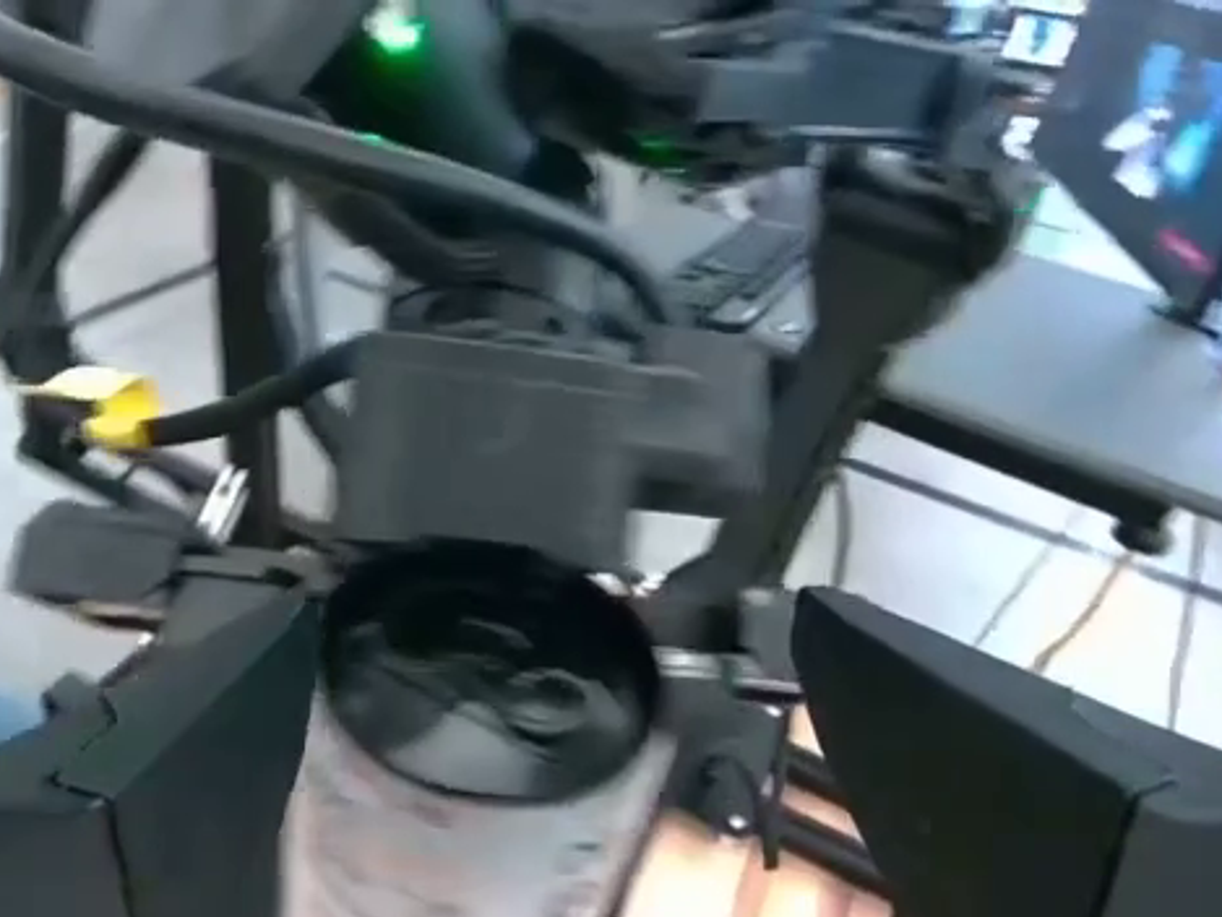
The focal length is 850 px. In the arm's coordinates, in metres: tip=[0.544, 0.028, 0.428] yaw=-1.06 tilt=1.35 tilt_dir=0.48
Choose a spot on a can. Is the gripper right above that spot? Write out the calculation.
Can: pixel (488, 746)
Going straight down, the gripper lands at: (544, 724)
Error right in the image ≈ -0.008 m
Error up in the image ≈ -0.004 m
Image right, in the arm's axes = (cos(yaw), sin(yaw)) = (cos(-1.06), sin(-1.06)) = (0.489, -0.872)
Image up, in the arm's axes = (-sin(yaw), cos(yaw)) = (0.872, 0.489)
Move = error right × image right + error up × image up = -0.008 × (0.489, -0.872) + (-0.004) × (0.872, 0.489) = (-0.007, 0.005) m
Target = tip + move = (0.544, 0.028) + (-0.007, 0.005) = (0.537, 0.033) m
Length of the move = √((-0.007)² + 0.005²) = 0.009 m
Lined up (within 0.02 m)? 0.009 < 0.02, so yes
